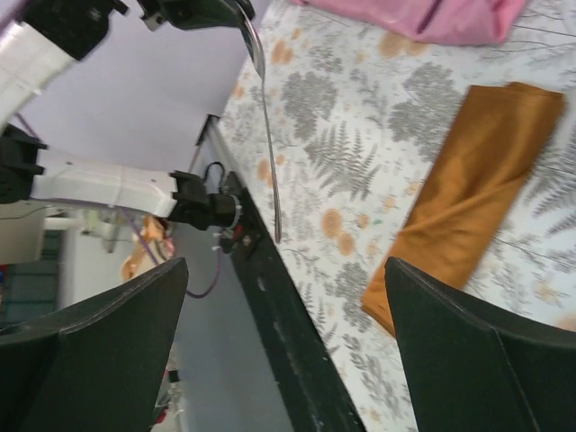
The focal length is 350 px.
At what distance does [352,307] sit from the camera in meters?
0.434

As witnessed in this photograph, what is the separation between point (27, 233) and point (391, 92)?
110.1cm

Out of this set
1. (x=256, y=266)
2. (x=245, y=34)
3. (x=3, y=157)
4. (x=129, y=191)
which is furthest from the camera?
(x=256, y=266)

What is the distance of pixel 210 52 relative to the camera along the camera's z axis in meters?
0.762

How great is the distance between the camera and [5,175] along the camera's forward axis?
0.431m

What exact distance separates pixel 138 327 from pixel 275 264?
478mm

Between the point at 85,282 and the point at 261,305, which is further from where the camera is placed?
the point at 85,282

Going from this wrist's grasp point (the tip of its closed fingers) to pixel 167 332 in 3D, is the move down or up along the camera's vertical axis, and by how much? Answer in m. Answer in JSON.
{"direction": "down", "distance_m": 0.021}

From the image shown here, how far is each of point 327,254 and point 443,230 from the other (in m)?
0.183

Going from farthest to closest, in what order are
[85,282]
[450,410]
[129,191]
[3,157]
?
[85,282], [129,191], [3,157], [450,410]

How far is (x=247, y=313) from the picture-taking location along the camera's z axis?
0.632 meters

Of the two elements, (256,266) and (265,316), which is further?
(256,266)

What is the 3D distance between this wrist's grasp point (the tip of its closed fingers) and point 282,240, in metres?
0.421

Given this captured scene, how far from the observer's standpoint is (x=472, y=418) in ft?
0.262

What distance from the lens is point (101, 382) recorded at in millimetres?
83

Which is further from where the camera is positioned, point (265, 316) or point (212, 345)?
point (212, 345)

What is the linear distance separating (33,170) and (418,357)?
511 millimetres

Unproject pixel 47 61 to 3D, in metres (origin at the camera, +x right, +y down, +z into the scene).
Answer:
(-0.244, -0.160, 0.353)

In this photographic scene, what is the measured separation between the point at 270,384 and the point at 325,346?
0.486ft

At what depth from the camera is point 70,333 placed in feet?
0.236

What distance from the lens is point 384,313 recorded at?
14.37 inches

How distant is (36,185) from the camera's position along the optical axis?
46.3cm

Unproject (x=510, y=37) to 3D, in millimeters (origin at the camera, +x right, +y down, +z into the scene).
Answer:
(201, -165, 316)

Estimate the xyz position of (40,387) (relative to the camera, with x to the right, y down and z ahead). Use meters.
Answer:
(-0.044, 0.030, 0.063)

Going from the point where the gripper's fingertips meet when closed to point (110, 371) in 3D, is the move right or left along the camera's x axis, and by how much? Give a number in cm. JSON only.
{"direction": "left", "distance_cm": 4.3}

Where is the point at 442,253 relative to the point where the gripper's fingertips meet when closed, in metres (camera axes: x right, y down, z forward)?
(0.144, 0.012, 0.177)

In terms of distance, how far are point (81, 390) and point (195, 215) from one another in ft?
1.815
